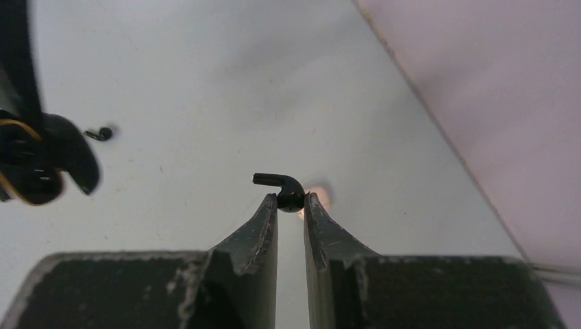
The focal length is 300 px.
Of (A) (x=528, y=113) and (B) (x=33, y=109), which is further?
(A) (x=528, y=113)

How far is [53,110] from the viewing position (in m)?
0.36

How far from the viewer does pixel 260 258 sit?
0.07 metres

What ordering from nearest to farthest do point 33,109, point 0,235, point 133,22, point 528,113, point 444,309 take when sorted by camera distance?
point 444,309 → point 33,109 → point 0,235 → point 133,22 → point 528,113

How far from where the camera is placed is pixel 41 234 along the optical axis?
0.33 m

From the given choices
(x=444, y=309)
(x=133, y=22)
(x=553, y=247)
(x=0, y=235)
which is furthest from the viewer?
(x=553, y=247)

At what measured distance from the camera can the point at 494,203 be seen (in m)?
0.60

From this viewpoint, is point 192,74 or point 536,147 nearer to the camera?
point 192,74

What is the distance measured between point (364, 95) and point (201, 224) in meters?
0.36

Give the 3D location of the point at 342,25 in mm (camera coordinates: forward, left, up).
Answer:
(548, -93, 263)

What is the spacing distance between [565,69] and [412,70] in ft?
0.75

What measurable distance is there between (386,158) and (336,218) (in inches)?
5.86

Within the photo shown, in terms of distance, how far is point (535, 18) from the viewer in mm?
398

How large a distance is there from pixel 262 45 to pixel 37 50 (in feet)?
0.97

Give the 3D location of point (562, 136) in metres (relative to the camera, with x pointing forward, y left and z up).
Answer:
(0.451, -0.417, 0.045)

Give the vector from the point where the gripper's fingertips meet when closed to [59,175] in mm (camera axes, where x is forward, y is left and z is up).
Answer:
(14, 130, 12)

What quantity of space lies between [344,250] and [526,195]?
0.63 metres

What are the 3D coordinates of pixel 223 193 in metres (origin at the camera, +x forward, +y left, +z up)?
(0.410, 0.097, -0.039)

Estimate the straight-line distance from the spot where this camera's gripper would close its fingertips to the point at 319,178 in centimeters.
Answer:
32.3

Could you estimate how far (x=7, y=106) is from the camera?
0.478 ft

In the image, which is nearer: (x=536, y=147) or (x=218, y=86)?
(x=218, y=86)

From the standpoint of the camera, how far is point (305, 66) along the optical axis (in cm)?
50.0

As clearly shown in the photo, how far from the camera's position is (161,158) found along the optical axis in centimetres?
39.0

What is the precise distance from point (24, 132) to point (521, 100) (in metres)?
0.60

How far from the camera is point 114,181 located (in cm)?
36.5

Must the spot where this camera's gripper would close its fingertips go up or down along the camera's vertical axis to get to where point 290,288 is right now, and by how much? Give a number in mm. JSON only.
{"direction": "down", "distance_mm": 157}

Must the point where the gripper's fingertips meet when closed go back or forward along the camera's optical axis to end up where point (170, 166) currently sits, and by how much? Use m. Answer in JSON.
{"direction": "forward", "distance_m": 0.243}
